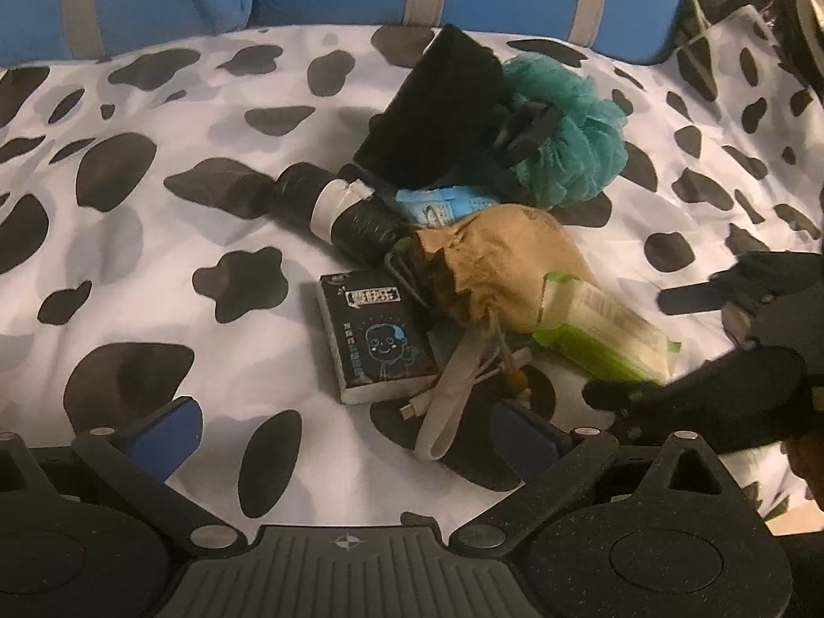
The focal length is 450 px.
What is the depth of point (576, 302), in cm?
25.1
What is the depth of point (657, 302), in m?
0.280
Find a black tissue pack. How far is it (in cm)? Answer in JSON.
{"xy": [378, 344], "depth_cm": 23.2}
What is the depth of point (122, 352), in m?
0.239
